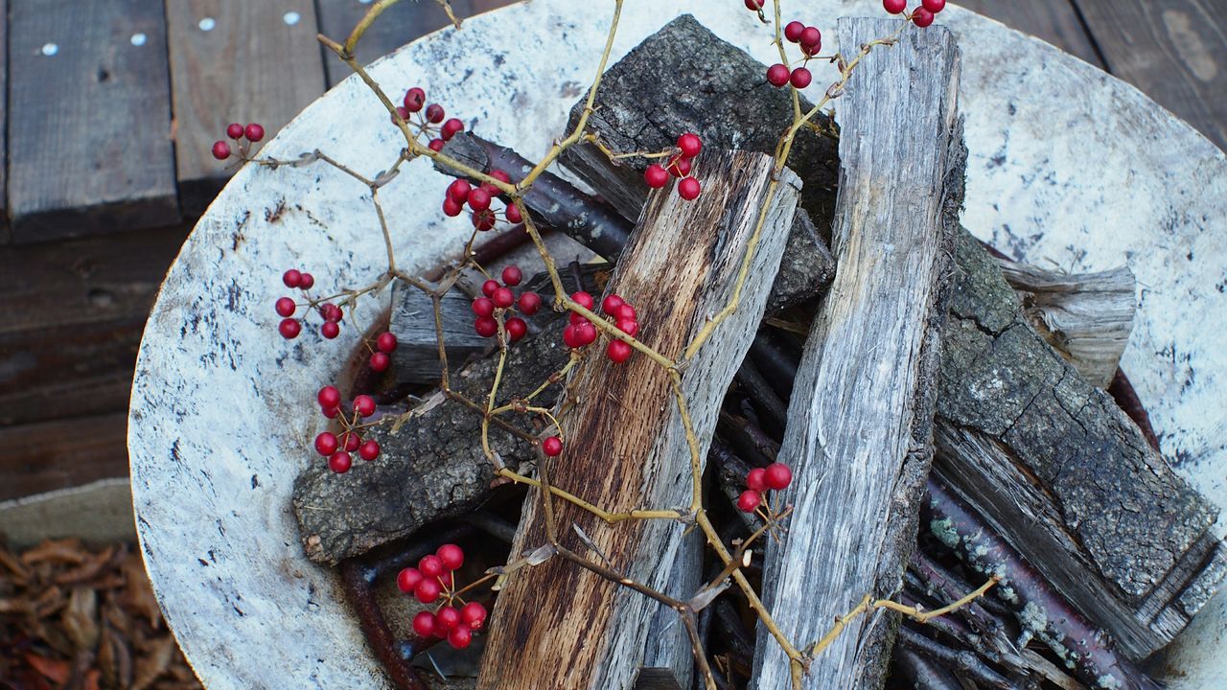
Next: overall length of the berry cluster at column 442, row 588. 3.7 centimeters.
Which lies at the greater depth: the split wood log at column 1078, row 313 or the berry cluster at column 442, row 588? The split wood log.
